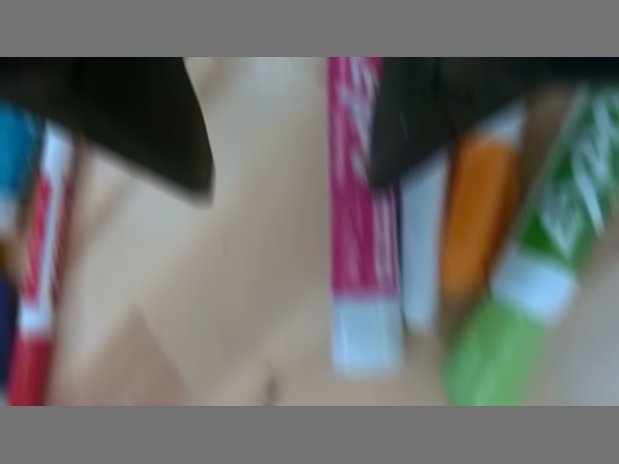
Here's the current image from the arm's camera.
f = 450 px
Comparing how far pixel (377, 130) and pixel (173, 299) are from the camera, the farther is pixel (173, 299).
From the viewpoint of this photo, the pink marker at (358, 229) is 11.1 cm away.
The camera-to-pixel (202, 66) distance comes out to 16.1 cm.
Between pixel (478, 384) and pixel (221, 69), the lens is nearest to pixel (478, 384).
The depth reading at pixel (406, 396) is 11.4 cm.
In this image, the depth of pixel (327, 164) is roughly 13.4 cm.
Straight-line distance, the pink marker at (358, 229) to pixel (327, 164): 3.1 cm.
